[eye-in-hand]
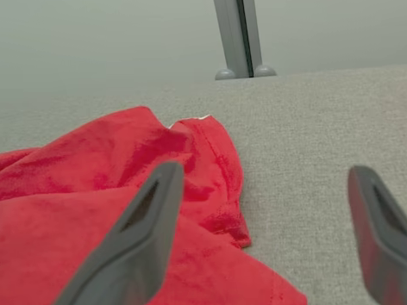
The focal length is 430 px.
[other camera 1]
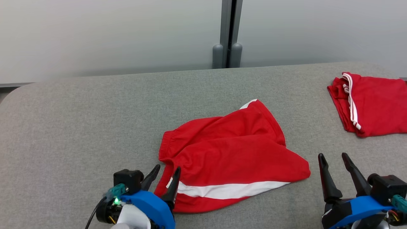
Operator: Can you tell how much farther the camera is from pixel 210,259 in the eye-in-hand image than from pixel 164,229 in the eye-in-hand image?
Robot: 12.0cm
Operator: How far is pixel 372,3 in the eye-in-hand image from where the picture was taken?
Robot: 63.4cm
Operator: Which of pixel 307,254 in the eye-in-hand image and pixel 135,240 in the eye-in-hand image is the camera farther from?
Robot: pixel 307,254 in the eye-in-hand image
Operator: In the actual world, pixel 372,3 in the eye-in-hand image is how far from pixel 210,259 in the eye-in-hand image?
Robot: 57.7cm
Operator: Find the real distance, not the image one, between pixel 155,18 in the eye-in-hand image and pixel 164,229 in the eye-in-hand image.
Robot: 68.3cm
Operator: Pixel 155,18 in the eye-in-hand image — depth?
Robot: 72.5cm
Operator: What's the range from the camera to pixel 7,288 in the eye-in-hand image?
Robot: 23.3cm
